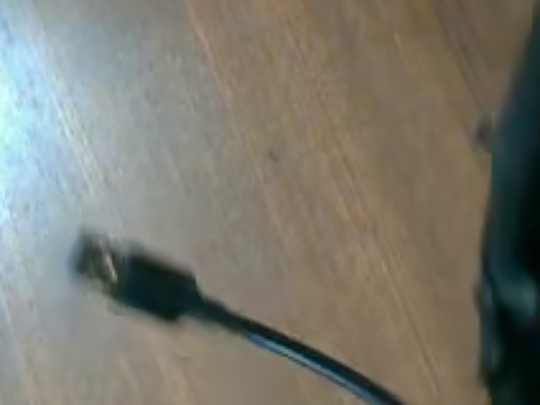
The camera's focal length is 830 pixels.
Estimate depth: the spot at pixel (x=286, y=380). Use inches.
14.5 inches.

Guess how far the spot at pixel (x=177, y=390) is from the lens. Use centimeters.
37.7 centimeters.

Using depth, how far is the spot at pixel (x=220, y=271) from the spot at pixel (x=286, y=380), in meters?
0.059 meters.

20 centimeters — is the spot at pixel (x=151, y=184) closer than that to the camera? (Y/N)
N.

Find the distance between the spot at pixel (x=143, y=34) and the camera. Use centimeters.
42.2 centimeters.

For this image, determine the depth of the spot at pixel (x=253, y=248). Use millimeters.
386 millimeters.

